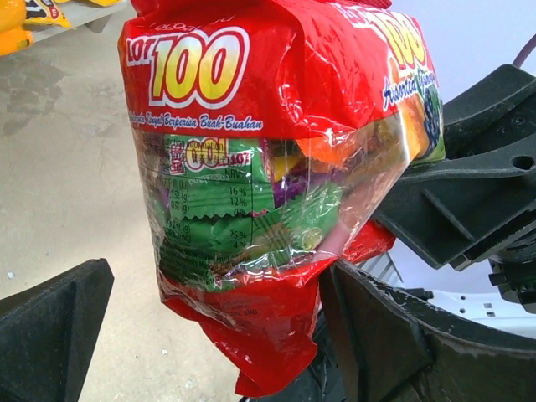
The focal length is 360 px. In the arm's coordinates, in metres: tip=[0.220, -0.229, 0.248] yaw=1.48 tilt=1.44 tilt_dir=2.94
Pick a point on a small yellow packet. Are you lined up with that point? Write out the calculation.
Small yellow packet: at (42, 16)
Spot straight below the gripper: (215, 265)
Offset right in the picture ≈ -0.102 m
Offset up in the picture ≈ 0.260 m
Picture right, in the arm's axes = (cos(yaw), sin(yaw)) = (cos(1.48), sin(1.48)) = (0.091, 0.996)
Picture up, in the arm's axes = (-sin(yaw), cos(yaw)) = (-0.996, 0.091)
Move = offset right · picture right + offset up · picture up = -0.102 · (0.091, 0.996) + 0.260 · (-0.996, 0.091) = (-0.268, -0.078) m
Goal = tip + move = (0.220, -0.229) + (-0.268, -0.078) = (-0.048, -0.307) m
Distance to move = √((-0.268)² + (-0.078)²) = 0.279 m
Lined up (within 0.02 m)? 0.279 ≥ 0.02, so no
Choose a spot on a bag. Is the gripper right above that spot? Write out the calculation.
Bag: at (284, 100)
Spot straight below the gripper: (215, 265)
Offset right in the picture ≈ -0.030 m (measured in the arm's xy plane; from this camera angle, the point appears right of the landing spot)
Offset up in the picture ≈ 0.013 m
Picture right, in the arm's axes = (cos(yaw), sin(yaw)) = (cos(1.48), sin(1.48)) = (0.091, 0.996)
Picture up, in the arm's axes = (-sin(yaw), cos(yaw)) = (-0.996, 0.091)
Move = offset right · picture right + offset up · picture up = -0.030 · (0.091, 0.996) + 0.013 · (-0.996, 0.091) = (-0.016, -0.029) m
Goal = tip + move = (0.220, -0.229) + (-0.016, -0.029) = (0.204, -0.258) m
Distance to move = √((-0.016)² + (-0.029)²) = 0.033 m
Lined up (within 0.02 m)? 0.033 ≥ 0.02, so no
